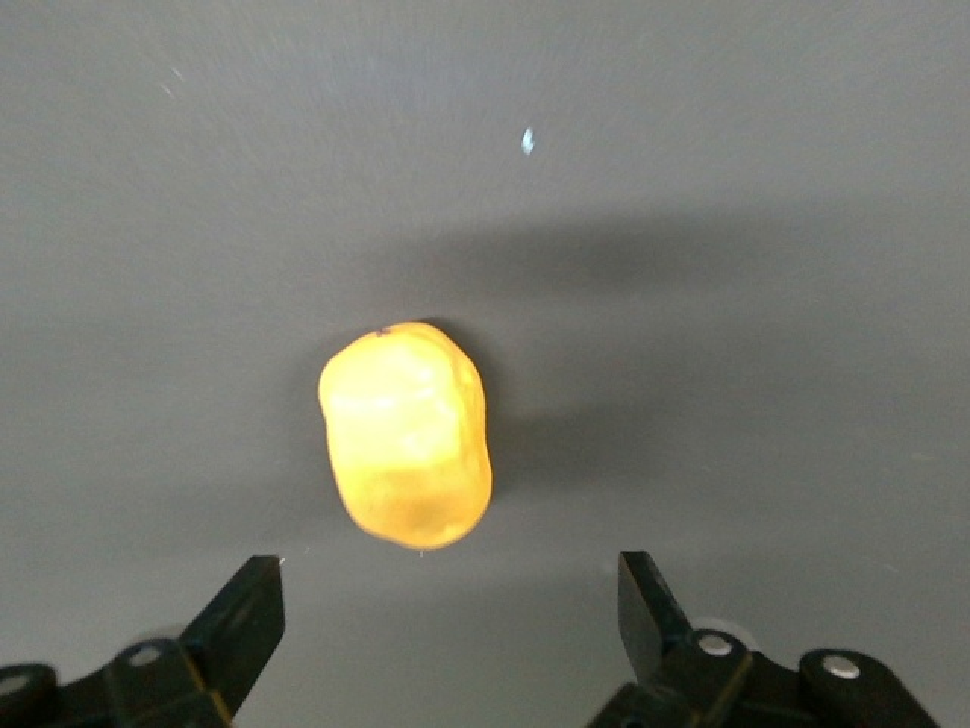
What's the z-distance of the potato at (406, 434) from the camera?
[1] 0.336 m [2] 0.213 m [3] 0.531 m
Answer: [2]
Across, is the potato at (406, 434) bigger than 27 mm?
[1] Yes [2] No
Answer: [1]
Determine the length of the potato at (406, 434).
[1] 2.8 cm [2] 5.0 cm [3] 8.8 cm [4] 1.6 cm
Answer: [3]
